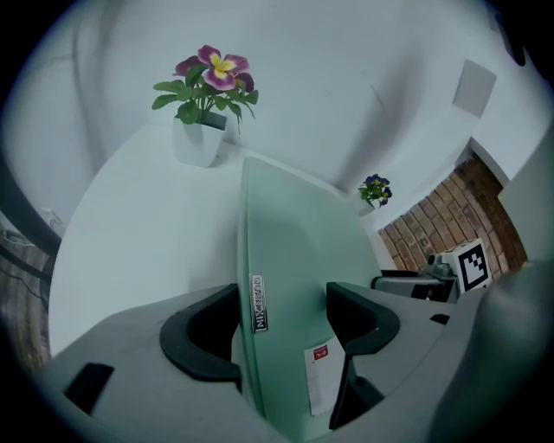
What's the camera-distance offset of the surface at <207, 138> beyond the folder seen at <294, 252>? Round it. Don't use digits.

two centimetres

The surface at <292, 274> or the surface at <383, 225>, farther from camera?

the surface at <383, 225>

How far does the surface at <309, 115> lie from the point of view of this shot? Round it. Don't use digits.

twenty-five centimetres

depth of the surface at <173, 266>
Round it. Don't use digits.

ten centimetres

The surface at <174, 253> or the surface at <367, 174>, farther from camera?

the surface at <367, 174>

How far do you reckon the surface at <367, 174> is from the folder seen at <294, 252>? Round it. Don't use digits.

fifty-five centimetres

